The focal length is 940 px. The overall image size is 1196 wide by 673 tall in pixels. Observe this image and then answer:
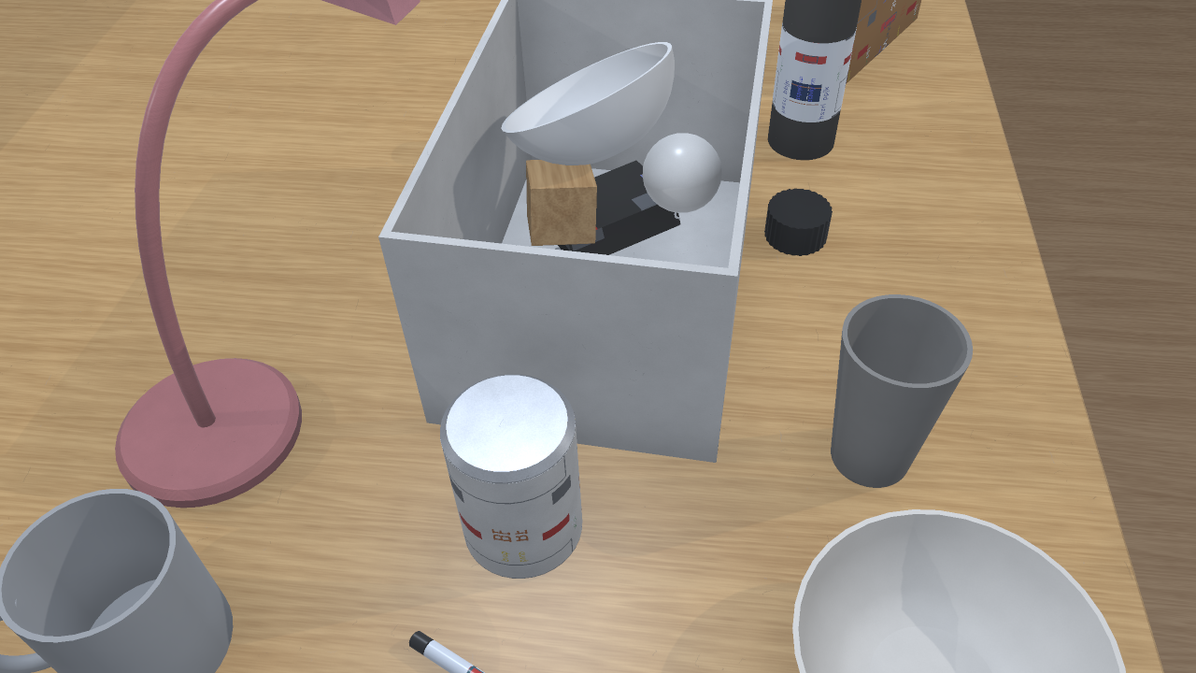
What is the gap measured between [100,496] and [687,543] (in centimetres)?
33.4

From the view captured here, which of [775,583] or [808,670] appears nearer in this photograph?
[808,670]

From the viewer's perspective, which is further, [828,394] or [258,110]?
[258,110]

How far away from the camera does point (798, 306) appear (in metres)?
0.719

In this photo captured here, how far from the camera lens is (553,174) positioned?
26.00 inches

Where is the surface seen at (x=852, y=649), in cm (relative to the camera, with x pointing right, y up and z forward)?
(14.2, -17.5, 52.8)

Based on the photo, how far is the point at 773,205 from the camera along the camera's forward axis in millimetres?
757

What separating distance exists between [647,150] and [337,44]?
397 mm

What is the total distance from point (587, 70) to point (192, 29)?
0.293 m

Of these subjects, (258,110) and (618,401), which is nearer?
(618,401)

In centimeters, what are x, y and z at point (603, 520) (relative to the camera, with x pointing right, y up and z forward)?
(0.3, -11.6, 59.6)

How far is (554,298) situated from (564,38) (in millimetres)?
300

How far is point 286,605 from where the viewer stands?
0.562 m

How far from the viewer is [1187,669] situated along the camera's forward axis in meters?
1.408

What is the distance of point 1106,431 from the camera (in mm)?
1707

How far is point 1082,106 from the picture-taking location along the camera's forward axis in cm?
239.4

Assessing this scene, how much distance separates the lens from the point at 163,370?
69.1cm
